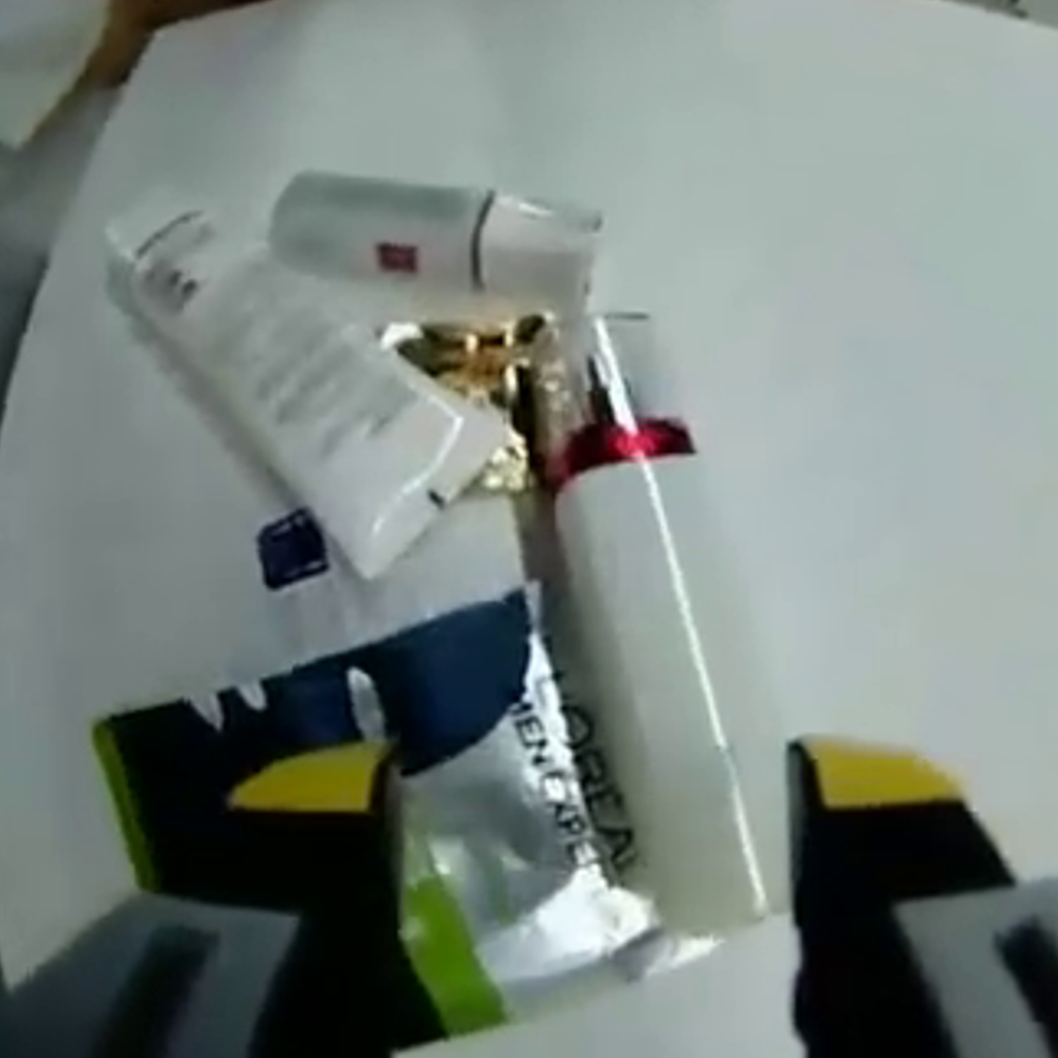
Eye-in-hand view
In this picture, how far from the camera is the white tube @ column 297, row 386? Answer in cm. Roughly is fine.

19 centimeters

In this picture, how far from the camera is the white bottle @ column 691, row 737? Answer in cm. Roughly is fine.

15 centimeters

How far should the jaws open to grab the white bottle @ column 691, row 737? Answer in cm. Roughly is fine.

4 centimeters

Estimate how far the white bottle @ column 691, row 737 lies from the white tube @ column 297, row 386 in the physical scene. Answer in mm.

148 millimeters

